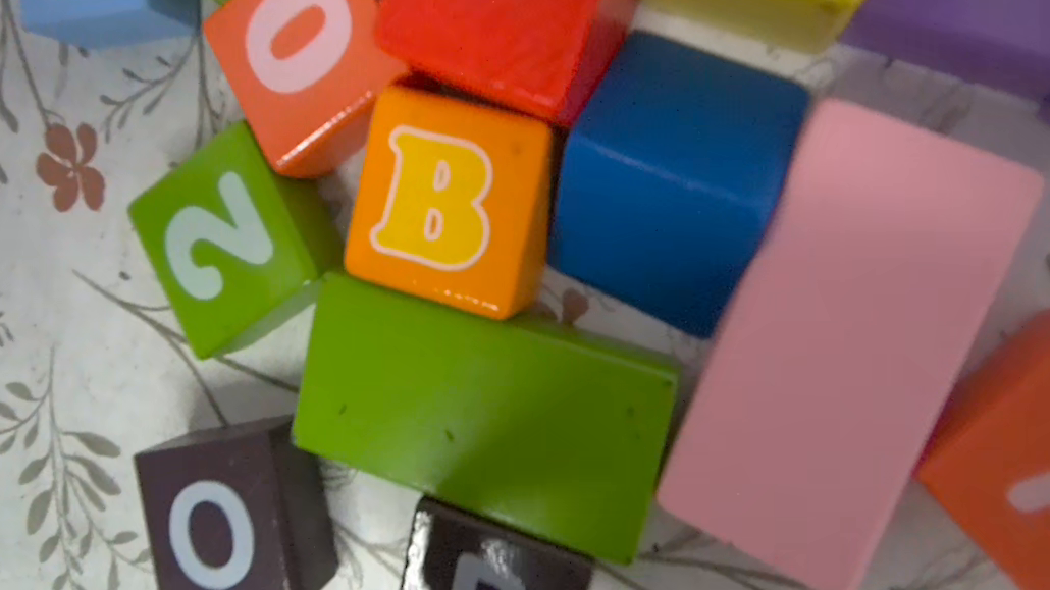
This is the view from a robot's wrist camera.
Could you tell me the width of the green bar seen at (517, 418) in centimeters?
~2.9 cm
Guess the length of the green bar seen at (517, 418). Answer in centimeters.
~6.0 cm
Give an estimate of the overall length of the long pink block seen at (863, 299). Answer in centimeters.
~6.0 cm
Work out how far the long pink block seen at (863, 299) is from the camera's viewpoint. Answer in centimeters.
~9.4 cm
